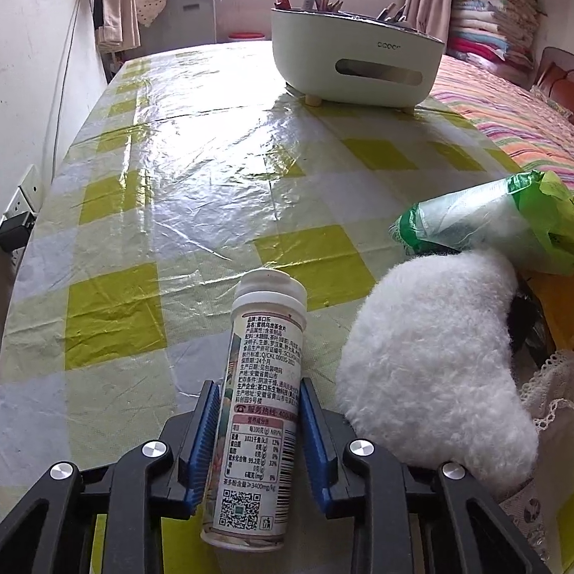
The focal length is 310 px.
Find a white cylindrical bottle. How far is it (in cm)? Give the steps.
Location: (269, 328)
Edges: (220, 406), (298, 414)
Span in pixels = √((298 - 220)² + (414 - 406)²) = 78 px
True span ≈ 2.6 cm
Depth = focal length · true span / span in pixels = 310 · 2.6 / 78 = 10.3 cm
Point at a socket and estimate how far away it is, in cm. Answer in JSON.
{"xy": [19, 205], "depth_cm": 42.9}
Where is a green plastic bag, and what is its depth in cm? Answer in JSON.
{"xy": [506, 222], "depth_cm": 8.7}
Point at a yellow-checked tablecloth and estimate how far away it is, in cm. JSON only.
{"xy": [178, 187], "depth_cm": 20.7}
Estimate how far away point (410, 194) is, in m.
0.206
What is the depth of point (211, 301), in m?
0.155
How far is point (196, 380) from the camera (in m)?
0.134
